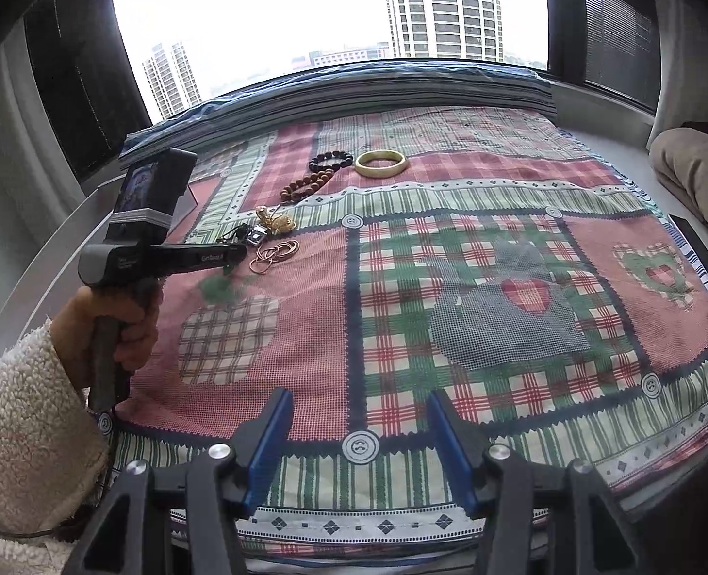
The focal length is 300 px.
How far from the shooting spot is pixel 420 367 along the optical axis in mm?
201

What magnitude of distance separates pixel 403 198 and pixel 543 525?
1.129 ft

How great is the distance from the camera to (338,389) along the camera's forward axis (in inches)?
7.86

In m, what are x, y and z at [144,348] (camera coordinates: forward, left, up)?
(0.199, 0.174, -0.046)

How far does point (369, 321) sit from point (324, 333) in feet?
0.120

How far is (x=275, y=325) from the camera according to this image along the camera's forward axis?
244mm

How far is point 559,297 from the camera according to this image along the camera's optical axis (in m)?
0.217

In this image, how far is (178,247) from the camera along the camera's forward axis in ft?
0.628

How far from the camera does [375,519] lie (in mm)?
132

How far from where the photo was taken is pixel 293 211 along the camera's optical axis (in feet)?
1.197

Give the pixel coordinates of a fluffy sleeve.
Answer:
[28, 415]

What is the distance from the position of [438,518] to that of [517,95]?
2.639 feet

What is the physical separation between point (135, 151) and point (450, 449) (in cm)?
97.1

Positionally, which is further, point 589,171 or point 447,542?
point 589,171

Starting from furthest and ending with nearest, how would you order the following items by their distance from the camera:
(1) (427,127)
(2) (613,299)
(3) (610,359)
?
(1) (427,127), (2) (613,299), (3) (610,359)

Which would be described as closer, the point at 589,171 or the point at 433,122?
the point at 589,171

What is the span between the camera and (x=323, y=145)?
0.510m

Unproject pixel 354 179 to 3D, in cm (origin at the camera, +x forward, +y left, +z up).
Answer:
(39.1, 0.0, 14.9)
